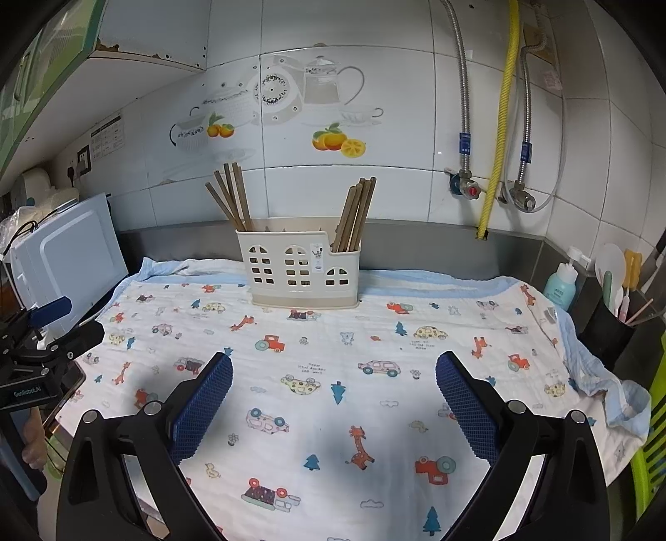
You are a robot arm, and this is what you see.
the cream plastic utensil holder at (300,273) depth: 40.4 cm
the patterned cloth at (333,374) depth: 32.0 cm
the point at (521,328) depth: 36.5 cm
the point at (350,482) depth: 19.7 cm
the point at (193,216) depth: 53.2 cm
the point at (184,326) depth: 39.6 cm
